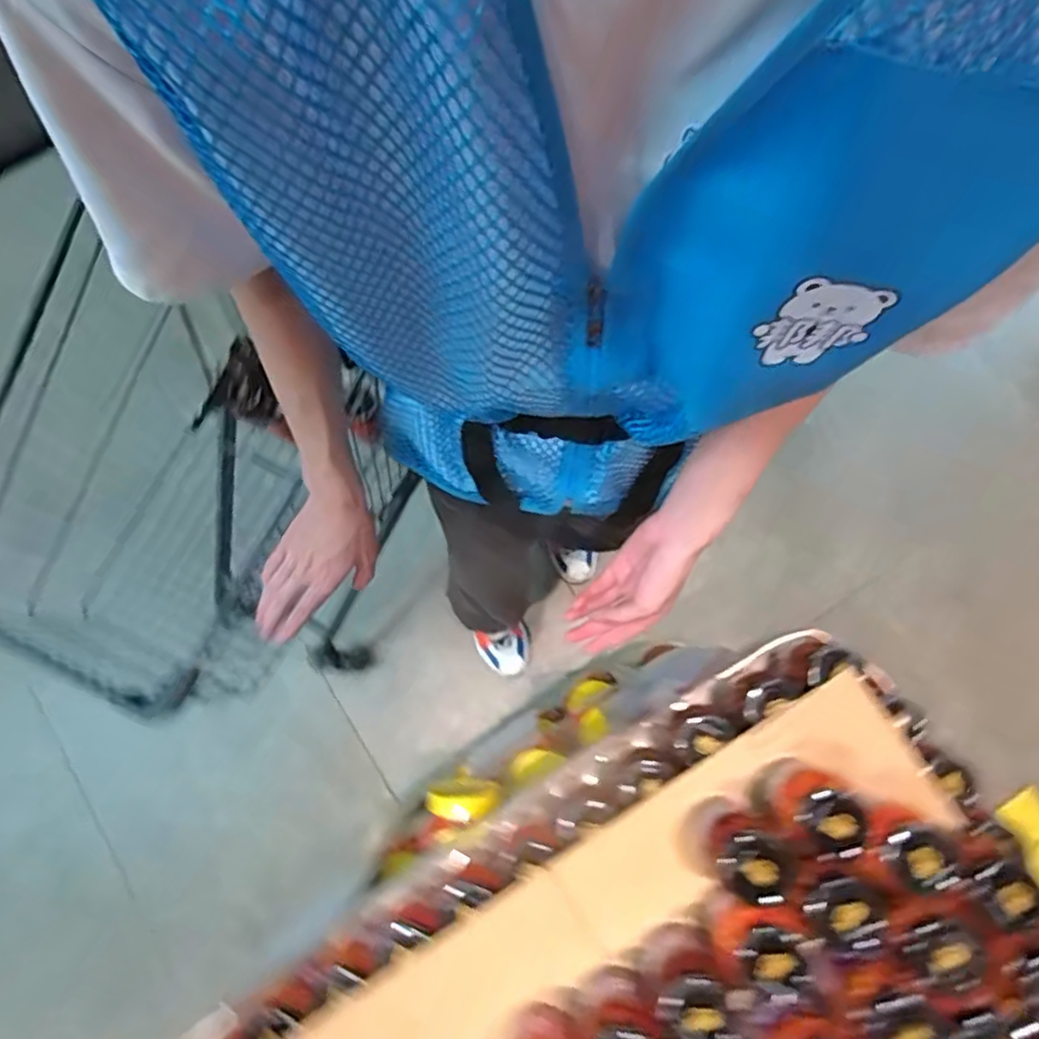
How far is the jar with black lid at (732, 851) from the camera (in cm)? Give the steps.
Edges: (696, 808), (787, 899)
Physical span ≈ 11.7 cm
Apparent span = √((787 − 696)² + (899 − 808)²) = 129 px
Focal length ≈ 630 px
Distance from the camera = focal length × physical span ÷ apparent span = 630 × 11.7 ÷ 129 = 57.1 cm
